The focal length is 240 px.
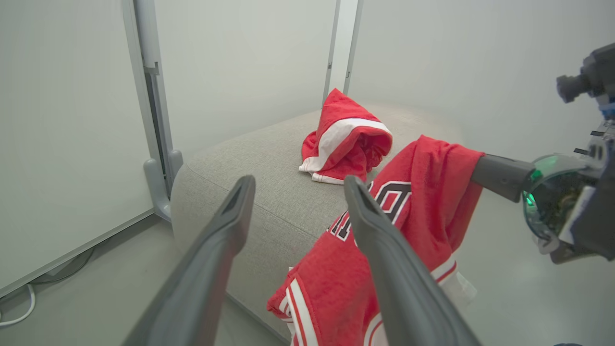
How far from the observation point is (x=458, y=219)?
0.575ft

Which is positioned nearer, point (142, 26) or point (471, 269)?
point (142, 26)

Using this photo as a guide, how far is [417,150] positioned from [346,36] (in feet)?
4.586

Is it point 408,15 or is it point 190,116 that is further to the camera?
point 408,15

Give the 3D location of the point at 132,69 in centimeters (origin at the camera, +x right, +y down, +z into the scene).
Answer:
(-43.0, -24.0, 55.0)

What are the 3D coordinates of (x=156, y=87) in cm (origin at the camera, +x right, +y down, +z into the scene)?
(-41.0, -21.8, 61.7)

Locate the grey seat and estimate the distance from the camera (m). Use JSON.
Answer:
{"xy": [269, 164], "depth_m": 0.447}

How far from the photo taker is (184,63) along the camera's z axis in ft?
2.161

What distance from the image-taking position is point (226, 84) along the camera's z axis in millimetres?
815

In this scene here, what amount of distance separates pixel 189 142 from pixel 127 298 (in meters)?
0.462

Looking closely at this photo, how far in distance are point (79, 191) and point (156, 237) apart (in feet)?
0.836

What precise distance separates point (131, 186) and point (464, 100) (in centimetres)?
145.6

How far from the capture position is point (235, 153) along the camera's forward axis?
0.486 meters

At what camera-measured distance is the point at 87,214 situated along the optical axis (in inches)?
21.85

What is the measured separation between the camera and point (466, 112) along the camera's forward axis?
3.910 ft

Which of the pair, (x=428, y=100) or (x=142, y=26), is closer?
(x=142, y=26)

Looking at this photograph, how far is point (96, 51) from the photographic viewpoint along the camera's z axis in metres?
0.477

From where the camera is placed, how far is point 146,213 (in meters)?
0.699

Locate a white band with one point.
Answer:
(331, 140)

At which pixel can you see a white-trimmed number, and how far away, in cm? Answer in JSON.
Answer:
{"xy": [404, 197], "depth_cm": 17.9}
